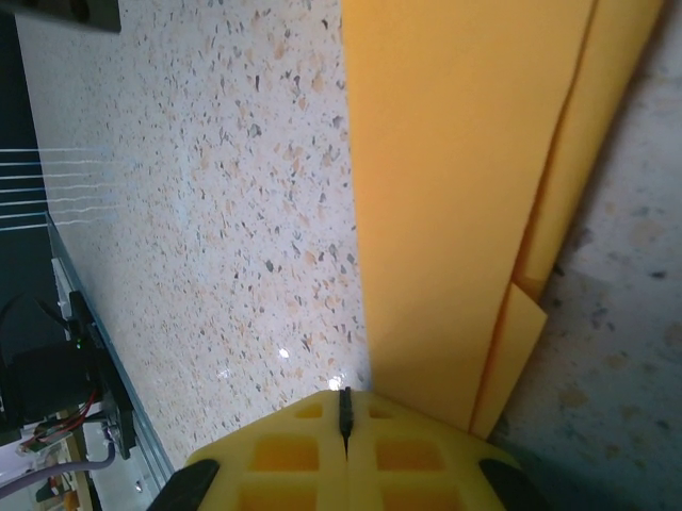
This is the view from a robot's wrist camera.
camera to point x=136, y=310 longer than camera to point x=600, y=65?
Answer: yes
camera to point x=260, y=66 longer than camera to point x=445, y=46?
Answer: yes
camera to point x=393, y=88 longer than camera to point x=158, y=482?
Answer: no
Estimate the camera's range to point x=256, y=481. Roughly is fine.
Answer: 58 mm
